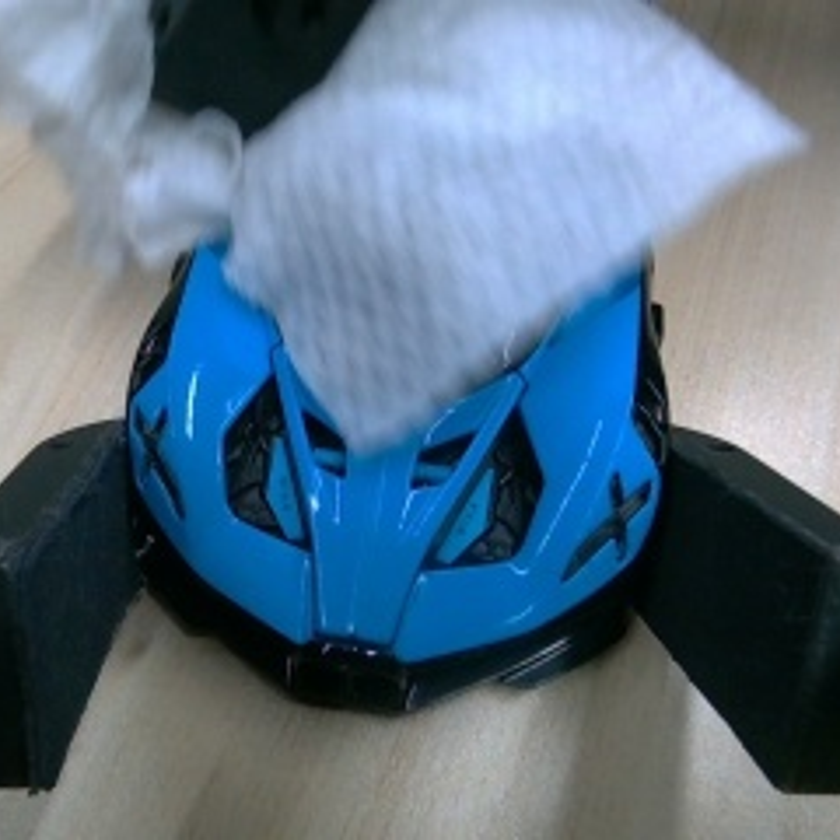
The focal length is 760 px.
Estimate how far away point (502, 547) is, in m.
0.089
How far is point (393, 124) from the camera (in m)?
0.090
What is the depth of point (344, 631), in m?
0.088
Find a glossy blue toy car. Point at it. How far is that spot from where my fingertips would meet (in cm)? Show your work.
Where the fingertips would meet: pixel (376, 470), depth ≈ 11.4 cm
Glossy blue toy car: pixel (400, 572), depth ≈ 8.9 cm
Forward = object depth − fingertip depth = 8.9 − 11.4 = -2.5 cm
Right of the fingertips ≈ 0.1 cm
Down from the fingertips ≈ 1.0 cm
Distance = √(forward² + right² + down²) = √((-2.5)² + 0.1² + 1.0²) = 2.7 cm
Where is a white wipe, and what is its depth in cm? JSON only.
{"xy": [519, 131], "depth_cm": 8.6}
